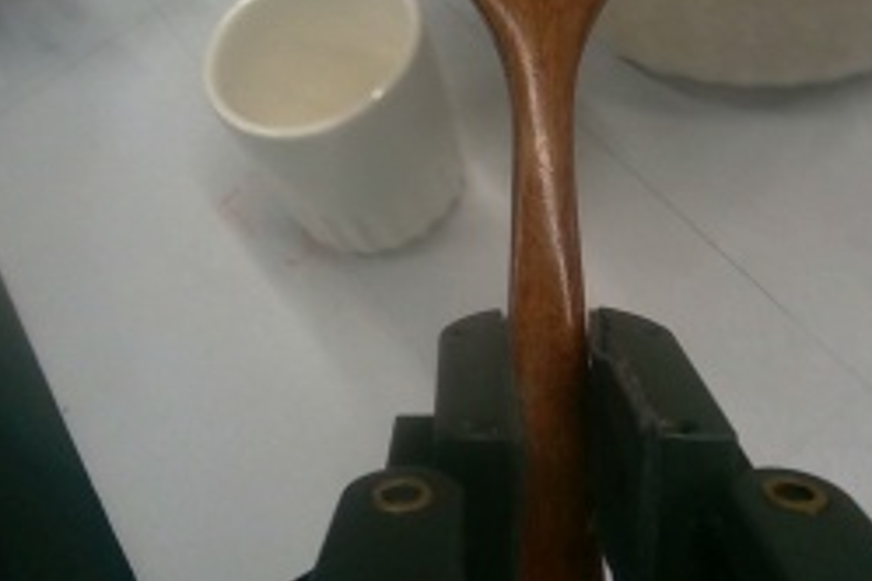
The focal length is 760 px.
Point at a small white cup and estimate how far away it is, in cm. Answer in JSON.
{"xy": [320, 61], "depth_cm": 24.4}
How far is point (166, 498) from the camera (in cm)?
23.6
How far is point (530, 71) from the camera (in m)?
0.113
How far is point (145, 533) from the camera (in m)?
0.233
